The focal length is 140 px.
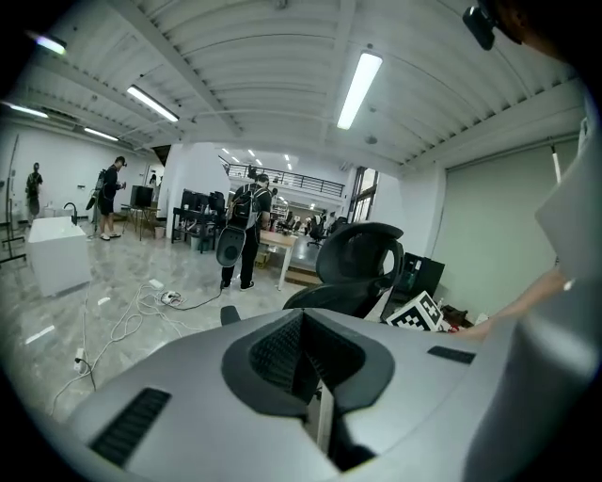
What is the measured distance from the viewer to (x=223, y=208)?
352.2 centimetres

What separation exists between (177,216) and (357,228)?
454.8cm

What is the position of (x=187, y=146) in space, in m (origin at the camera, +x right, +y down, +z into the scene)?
(-3.065, -2.549, 2.801)

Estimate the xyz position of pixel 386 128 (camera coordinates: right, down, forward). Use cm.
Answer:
(138.3, -183.2, 175.3)

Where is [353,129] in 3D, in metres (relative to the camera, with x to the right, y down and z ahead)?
(0.920, -1.974, 2.058)

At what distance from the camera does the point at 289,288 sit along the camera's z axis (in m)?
2.358

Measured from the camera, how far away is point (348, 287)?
0.292 metres

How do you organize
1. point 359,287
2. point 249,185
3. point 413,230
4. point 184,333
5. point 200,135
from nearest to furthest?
point 359,287
point 184,333
point 249,185
point 413,230
point 200,135

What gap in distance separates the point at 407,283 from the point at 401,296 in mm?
205

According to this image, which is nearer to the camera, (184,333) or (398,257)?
(398,257)

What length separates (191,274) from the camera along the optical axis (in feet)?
6.148

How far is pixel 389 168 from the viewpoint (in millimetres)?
2729

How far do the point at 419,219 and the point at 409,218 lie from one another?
291 mm

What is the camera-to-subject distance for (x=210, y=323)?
3.790 ft

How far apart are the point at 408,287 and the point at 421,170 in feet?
7.386

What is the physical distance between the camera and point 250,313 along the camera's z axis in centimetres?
150.6

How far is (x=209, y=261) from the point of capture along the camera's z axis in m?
2.523

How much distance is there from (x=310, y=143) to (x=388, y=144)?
156.5cm

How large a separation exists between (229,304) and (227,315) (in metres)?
1.162

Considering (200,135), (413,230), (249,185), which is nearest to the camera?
(249,185)

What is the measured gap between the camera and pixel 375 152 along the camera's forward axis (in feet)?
8.496

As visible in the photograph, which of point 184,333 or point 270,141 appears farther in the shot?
point 270,141

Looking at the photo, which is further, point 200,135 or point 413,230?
point 200,135
